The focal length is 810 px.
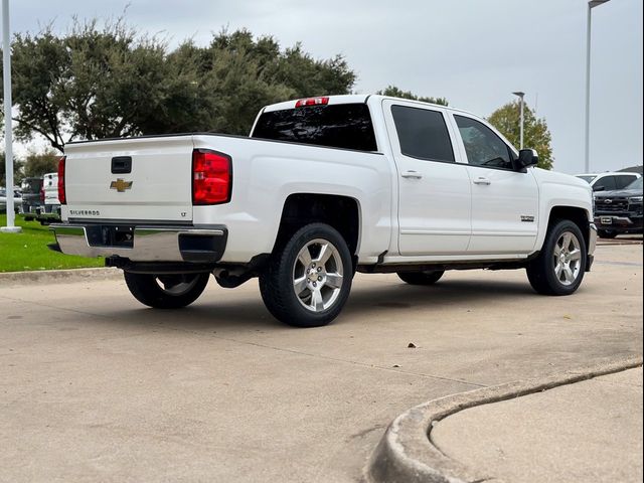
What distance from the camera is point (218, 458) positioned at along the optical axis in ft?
12.4

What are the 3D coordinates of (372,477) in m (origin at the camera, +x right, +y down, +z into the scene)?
(0.22, 1.02, 3.50)

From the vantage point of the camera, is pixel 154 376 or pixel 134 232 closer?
pixel 154 376

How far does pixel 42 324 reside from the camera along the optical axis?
7.43 metres

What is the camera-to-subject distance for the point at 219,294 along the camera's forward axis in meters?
10.1

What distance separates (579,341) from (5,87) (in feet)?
51.5

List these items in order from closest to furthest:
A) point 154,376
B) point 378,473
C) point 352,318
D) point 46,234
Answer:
point 378,473, point 154,376, point 352,318, point 46,234

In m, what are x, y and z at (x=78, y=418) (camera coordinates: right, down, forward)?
(-1.31, 0.95, 4.38)

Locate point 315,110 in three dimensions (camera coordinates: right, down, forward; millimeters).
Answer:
(-68, -1358, 8414)

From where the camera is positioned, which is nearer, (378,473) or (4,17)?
(378,473)

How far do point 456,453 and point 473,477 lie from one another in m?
0.30

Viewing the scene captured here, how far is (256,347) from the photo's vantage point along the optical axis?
6.29m

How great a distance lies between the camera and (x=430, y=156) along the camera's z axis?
8.17 metres

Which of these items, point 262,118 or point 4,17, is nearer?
point 262,118

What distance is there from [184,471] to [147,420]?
2.61ft

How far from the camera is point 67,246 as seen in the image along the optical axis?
7281 millimetres

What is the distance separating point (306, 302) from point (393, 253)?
1.06m

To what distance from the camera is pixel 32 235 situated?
17.0 metres

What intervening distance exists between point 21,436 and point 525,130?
61.4 meters

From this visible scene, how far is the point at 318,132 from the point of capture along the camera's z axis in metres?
8.34

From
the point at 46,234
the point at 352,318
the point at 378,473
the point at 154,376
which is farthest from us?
the point at 46,234

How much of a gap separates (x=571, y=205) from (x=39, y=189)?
22.7 meters

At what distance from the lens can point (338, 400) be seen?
4.70m
